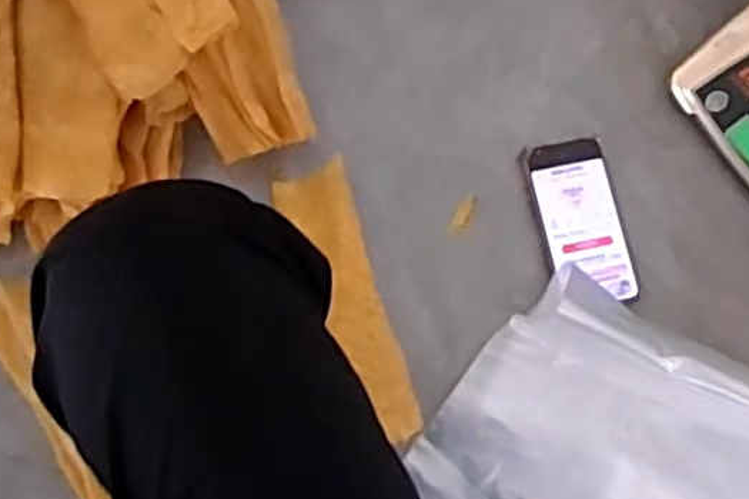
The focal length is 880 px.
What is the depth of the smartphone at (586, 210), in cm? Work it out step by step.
Edge pixels: (576, 139), (622, 301)
Physical span across the line of sight ≈ 16.0 cm
Span in the image = √((622 − 576)² + (301 − 139)²) = 168 px
Depth = focal length × physical span ÷ span in the image = 880 × 16.0 ÷ 168 = 83.8 cm
